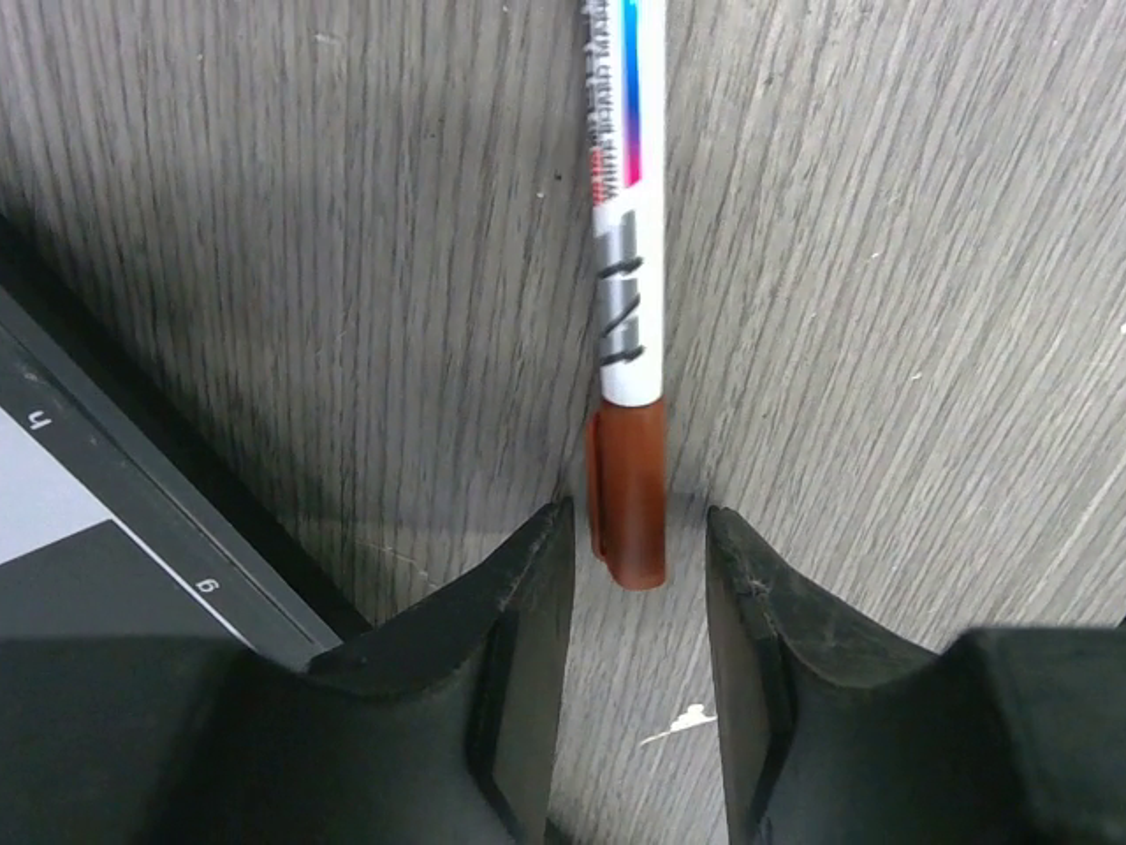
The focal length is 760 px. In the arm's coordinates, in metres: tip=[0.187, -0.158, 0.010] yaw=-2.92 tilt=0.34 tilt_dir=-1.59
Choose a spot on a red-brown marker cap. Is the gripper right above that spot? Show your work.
Red-brown marker cap: at (625, 430)
Spot straight below the gripper: (636, 518)
Offset right in the image ≈ -0.002 m
Offset up in the image ≈ 0.025 m
Image right, in the arm's axes = (cos(yaw), sin(yaw)) = (cos(-2.92), sin(-2.92)) = (-0.976, -0.220)
Image up, in the arm's axes = (-sin(yaw), cos(yaw)) = (0.220, -0.976)
Move = offset right * image right + offset up * image up = -0.002 * (-0.976, -0.220) + 0.025 * (0.220, -0.976) = (0.007, -0.024) m
Goal = tip + move = (0.187, -0.158) + (0.007, -0.024) = (0.194, -0.182) m
Distance to move = sqrt(0.007^2 + (-0.024)^2) = 0.025 m
Lined up (within 0.02 m)? 0.025 >= 0.02, so no
